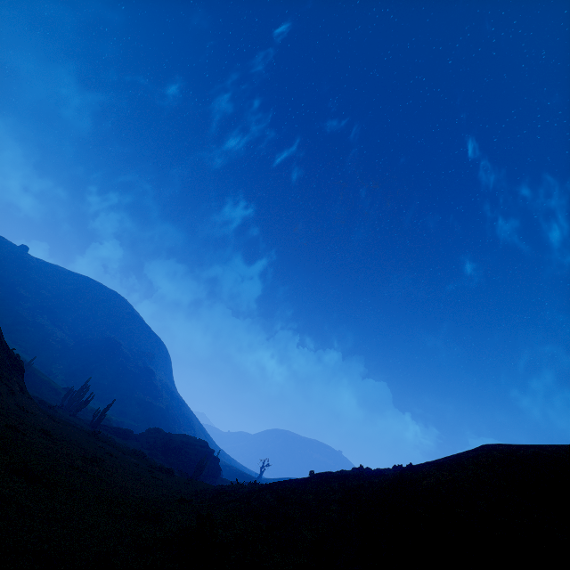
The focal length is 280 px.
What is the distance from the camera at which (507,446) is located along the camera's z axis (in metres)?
3.38

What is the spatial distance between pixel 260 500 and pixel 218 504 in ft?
5.53

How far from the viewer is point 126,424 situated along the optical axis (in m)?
67.6

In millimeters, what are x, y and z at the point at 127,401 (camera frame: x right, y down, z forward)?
(-41781, 30892, 75750)

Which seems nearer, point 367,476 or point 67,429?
point 367,476

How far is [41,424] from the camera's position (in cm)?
1497

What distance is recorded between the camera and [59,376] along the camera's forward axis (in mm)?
68812

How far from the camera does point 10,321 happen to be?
237 ft

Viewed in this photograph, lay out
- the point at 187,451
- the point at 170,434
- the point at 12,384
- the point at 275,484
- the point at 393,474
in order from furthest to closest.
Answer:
the point at 170,434 → the point at 187,451 → the point at 12,384 → the point at 275,484 → the point at 393,474

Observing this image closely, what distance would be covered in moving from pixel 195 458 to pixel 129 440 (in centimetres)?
1052

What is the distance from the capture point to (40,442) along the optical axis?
10.3 m

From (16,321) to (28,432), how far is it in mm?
86589

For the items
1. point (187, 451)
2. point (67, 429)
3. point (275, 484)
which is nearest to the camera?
point (275, 484)

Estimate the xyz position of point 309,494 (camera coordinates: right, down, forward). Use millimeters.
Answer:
(691, 5916, 8039)

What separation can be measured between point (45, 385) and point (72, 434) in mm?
49876

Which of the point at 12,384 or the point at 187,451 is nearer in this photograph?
the point at 12,384

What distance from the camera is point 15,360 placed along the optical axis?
848 inches

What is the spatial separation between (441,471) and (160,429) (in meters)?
57.0

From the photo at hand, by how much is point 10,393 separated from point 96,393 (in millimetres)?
68403

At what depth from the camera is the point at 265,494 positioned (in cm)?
896

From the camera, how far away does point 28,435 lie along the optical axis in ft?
34.3

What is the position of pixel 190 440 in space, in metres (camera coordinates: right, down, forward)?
(-16.05, 26.29, 48.22)

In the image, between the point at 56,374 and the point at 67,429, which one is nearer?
the point at 67,429
